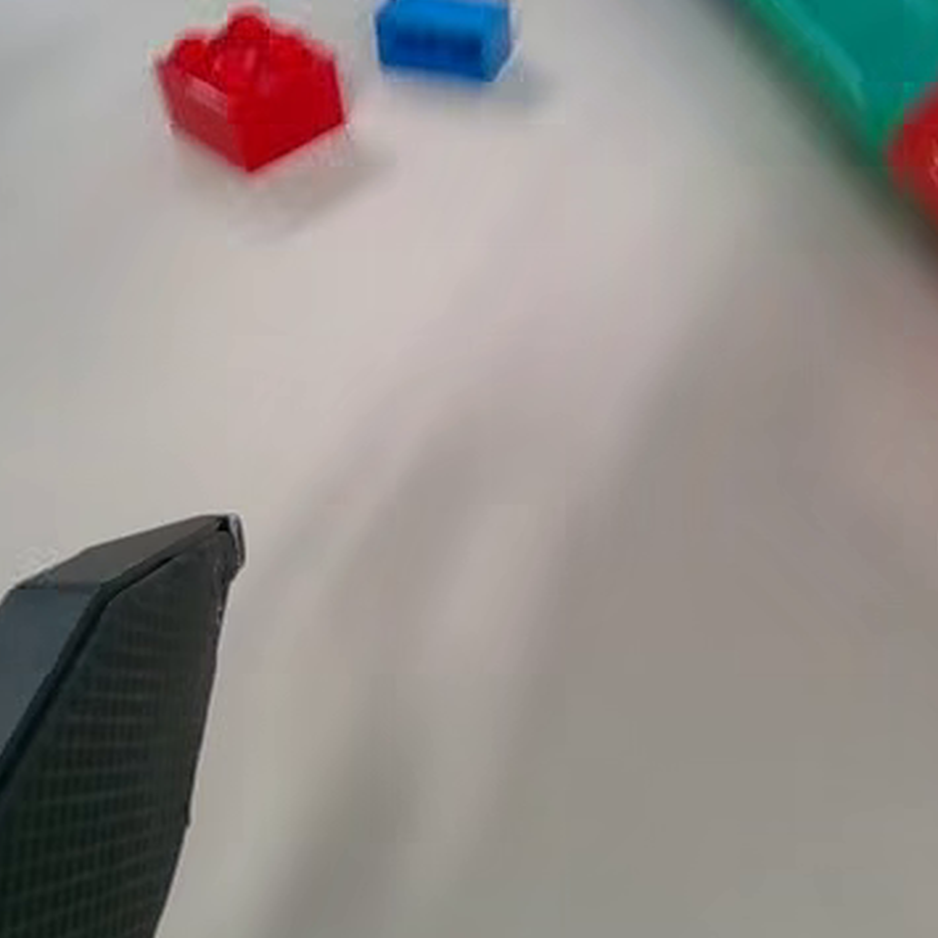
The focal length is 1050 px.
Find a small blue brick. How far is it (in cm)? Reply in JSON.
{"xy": [434, 27], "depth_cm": 26.7}
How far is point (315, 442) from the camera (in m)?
0.197
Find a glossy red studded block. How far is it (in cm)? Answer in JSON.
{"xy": [252, 85], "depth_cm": 24.1}
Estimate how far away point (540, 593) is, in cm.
17.5
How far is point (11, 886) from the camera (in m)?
0.060
